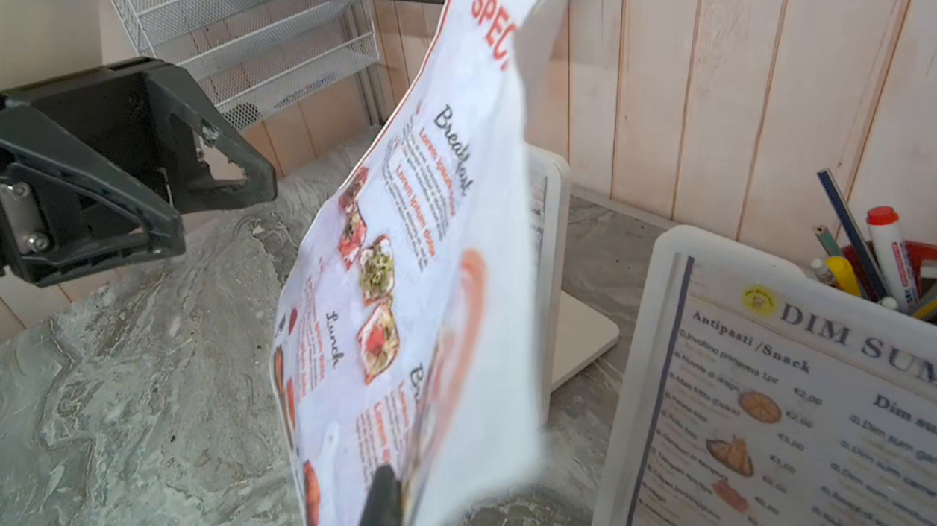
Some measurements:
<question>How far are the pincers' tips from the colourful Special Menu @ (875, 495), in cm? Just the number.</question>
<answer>23.4</answer>
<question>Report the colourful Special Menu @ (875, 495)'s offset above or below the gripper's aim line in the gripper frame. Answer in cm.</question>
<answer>down by 10.5</answer>
